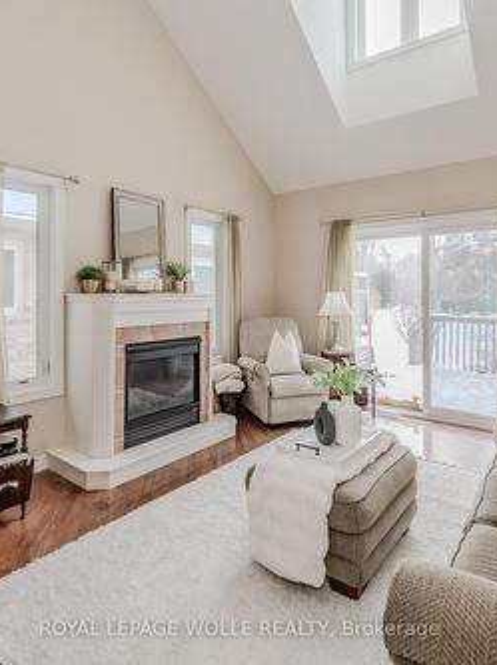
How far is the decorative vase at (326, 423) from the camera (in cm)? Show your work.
Edges: (322, 401), (327, 446)
Actual size ≈ 23.4 cm
Size in the image = √((327 − 322)² + (446 − 401)²) = 45 px
Focal length ≈ 450 px
Depth = focal length × actual size ÷ size in the image = 450 × 23.4 ÷ 45 = 234.0 cm
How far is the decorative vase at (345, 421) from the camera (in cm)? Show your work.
Edges: (343, 397), (352, 445)
Actual size ≈ 25.8 cm
Size in the image = √((352 − 343)² + (445 − 397)²) = 49 px
Depth = focal length × actual size ÷ size in the image = 450 × 25.8 ÷ 49 = 236.9 cm
